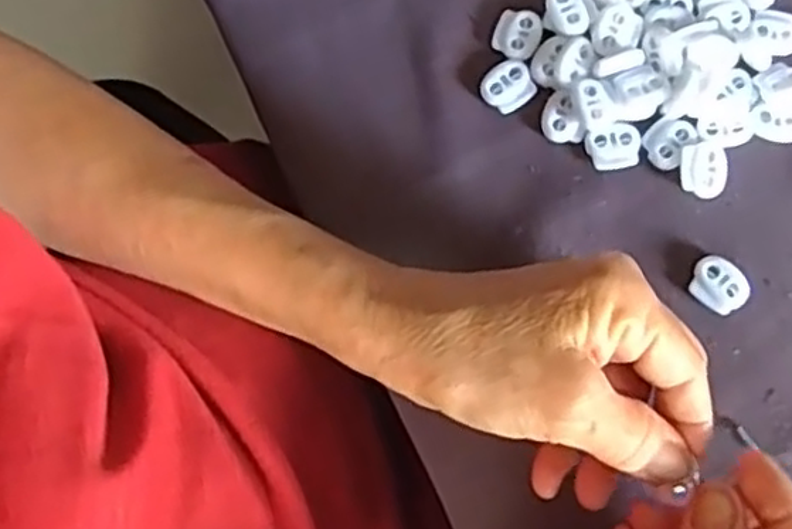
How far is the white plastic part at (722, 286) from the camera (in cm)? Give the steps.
Opposite edges: (693, 267), (746, 304)
Physical size: about 2.5 cm
Size in the image = sqrt((746 - 693)^2 + (304 - 267)^2) = 65 px
Focal length: about 860 px
Depth = focal length * physical size / size in the image = 860 * 2.5 / 65 = 33.1 cm
